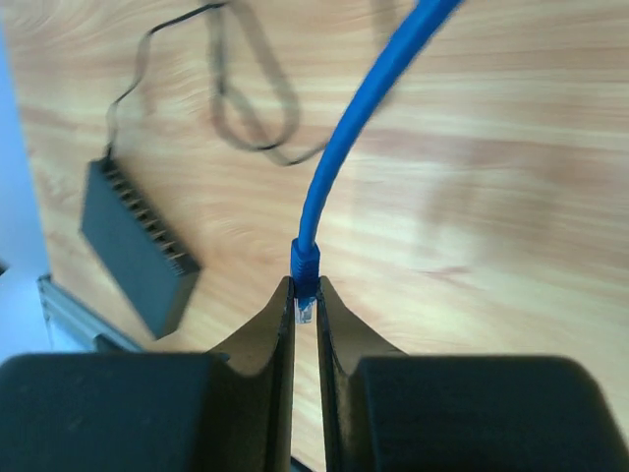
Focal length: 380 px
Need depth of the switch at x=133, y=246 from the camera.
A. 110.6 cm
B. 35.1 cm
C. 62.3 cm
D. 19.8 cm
B
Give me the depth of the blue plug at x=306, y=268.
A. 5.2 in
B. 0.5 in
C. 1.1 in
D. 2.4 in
A
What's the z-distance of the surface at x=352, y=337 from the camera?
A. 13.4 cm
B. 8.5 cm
B
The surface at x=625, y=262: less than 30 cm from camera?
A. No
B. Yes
B
